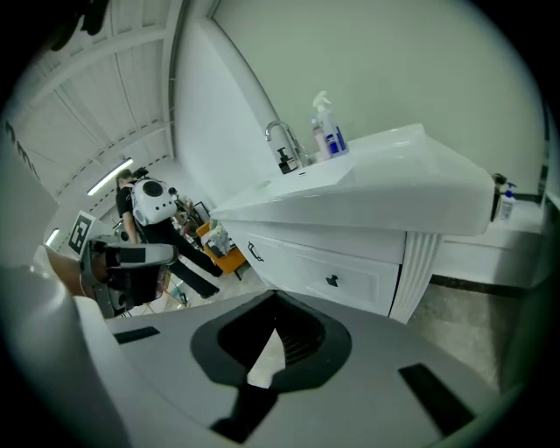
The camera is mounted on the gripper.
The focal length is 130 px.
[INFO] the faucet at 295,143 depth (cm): 55.5
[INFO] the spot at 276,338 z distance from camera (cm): 67.8
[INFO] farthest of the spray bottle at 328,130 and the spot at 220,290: spot at 220,290
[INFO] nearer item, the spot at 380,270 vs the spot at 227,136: spot at 380,270
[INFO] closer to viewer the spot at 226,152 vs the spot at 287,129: spot at 287,129
